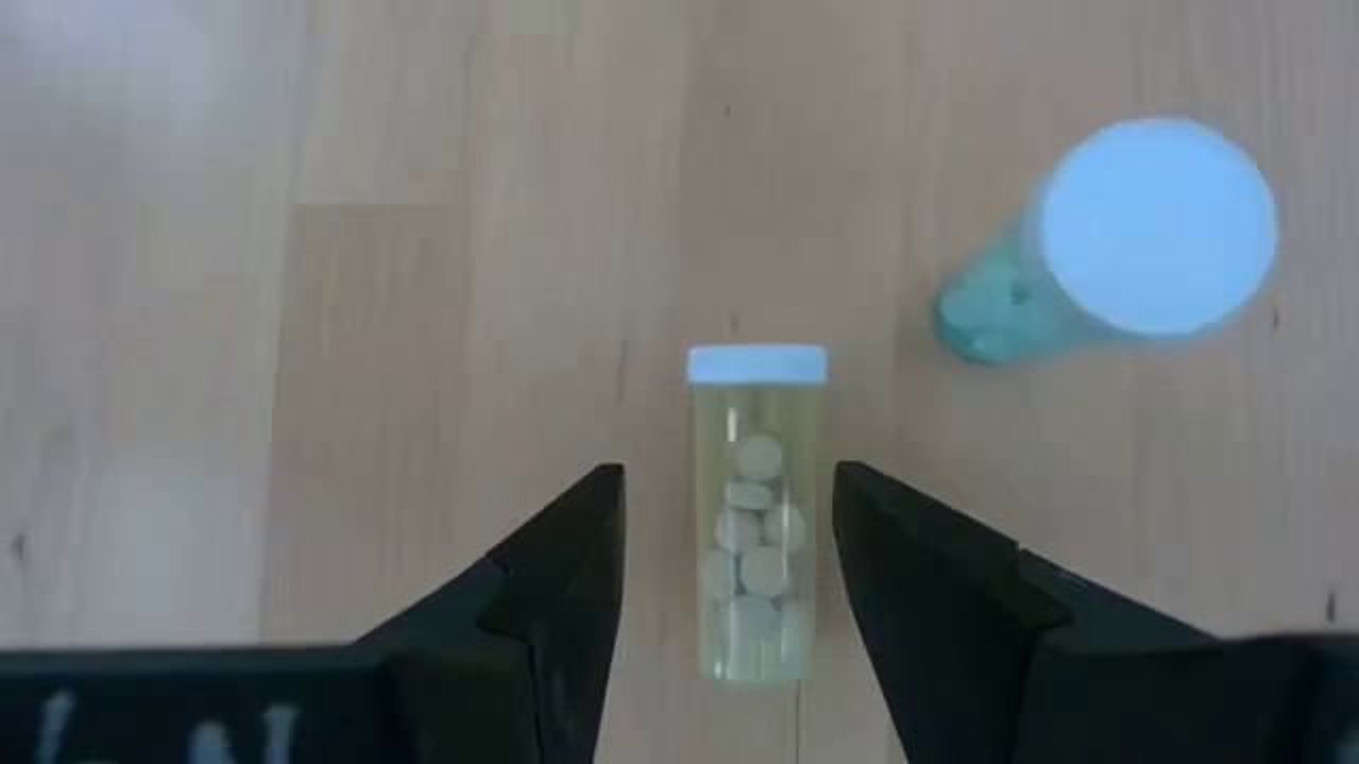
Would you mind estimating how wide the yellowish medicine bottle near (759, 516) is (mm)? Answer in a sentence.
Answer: The yellowish medicine bottle near (759, 516) is approximately 24 mm in width.
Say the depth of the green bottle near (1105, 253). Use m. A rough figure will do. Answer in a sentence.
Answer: The green bottle near (1105, 253) lies at roughly 0.08 m from the camera.
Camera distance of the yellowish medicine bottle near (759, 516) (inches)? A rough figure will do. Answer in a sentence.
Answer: The depth of the yellowish medicine bottle near (759, 516) is 6 in.
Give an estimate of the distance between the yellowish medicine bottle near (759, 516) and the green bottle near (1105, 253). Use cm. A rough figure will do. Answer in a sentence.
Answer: The straight-line distance between the yellowish medicine bottle near (759, 516) and the green bottle near (1105, 253) is 8 cm.
